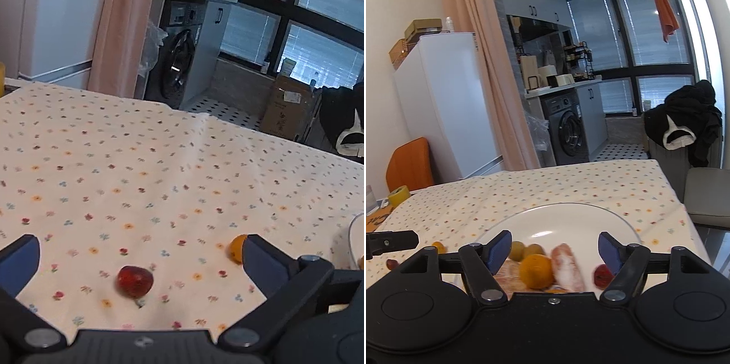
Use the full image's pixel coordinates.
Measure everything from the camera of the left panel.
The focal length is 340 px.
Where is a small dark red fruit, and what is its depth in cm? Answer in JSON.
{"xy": [134, 281], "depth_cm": 22.5}
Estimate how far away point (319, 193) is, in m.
0.422
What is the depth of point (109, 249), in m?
0.271
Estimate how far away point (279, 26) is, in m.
2.508
